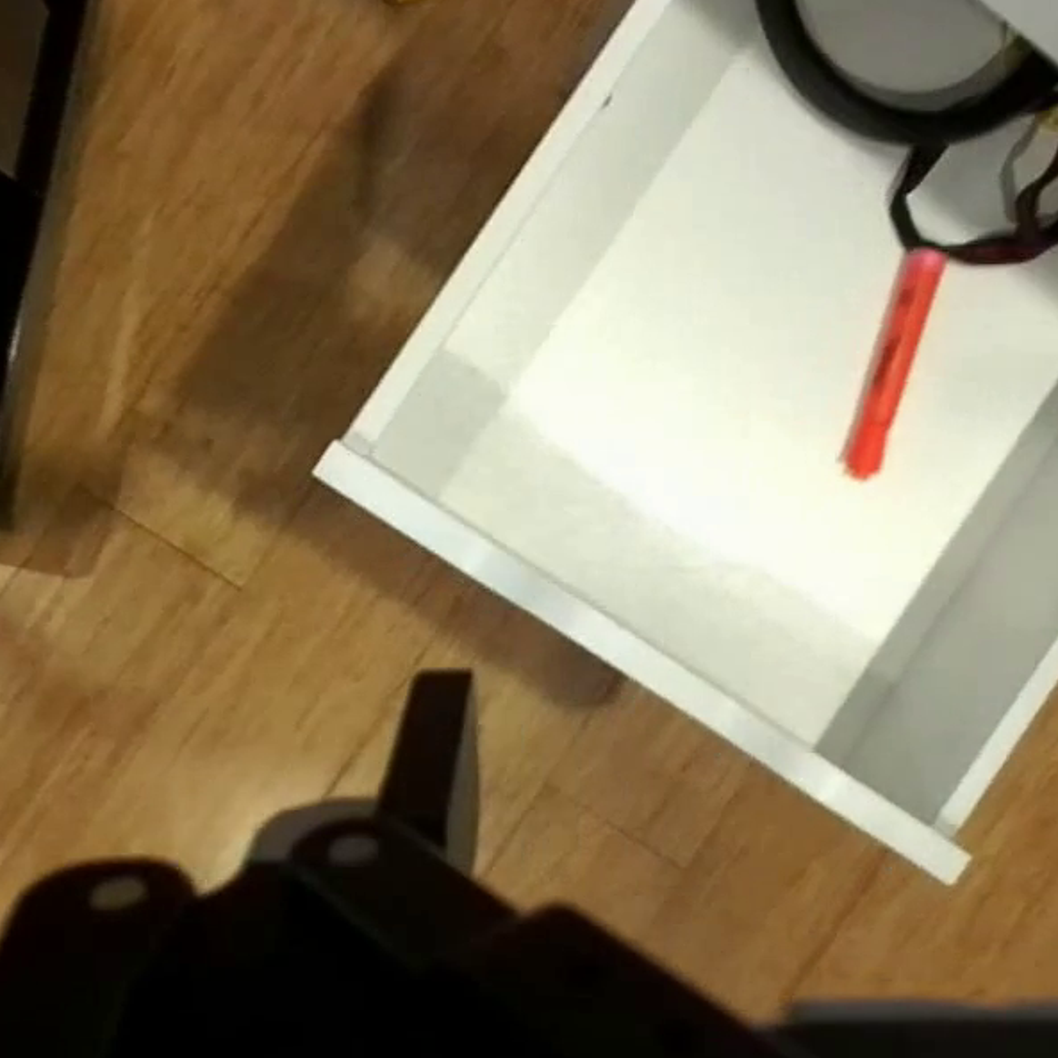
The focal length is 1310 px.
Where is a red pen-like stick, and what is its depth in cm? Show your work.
Pixel: (923, 266)
Edges: (856, 476), (927, 250)
Size in pixels = sqrt((927 - 856)^2 + (476 - 250)^2) = 237 px
Real size: about 12.1 cm
Depth = focal length * real size / size in pixels = 1310 * 12.1 / 237 = 66.9 cm
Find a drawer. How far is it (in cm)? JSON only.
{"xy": [598, 436], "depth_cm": 65.9}
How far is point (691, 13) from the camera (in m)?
0.64
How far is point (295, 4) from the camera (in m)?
0.94
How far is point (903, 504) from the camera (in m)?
0.69
